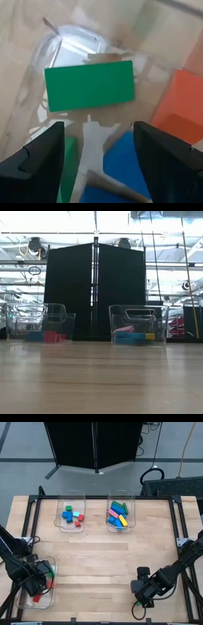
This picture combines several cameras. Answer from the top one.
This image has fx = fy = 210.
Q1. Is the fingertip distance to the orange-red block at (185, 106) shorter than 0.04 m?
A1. No

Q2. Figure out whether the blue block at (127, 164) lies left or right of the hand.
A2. Right

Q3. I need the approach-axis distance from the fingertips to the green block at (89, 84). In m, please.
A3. 0.042 m

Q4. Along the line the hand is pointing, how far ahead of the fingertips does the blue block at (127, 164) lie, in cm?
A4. 3.5 cm

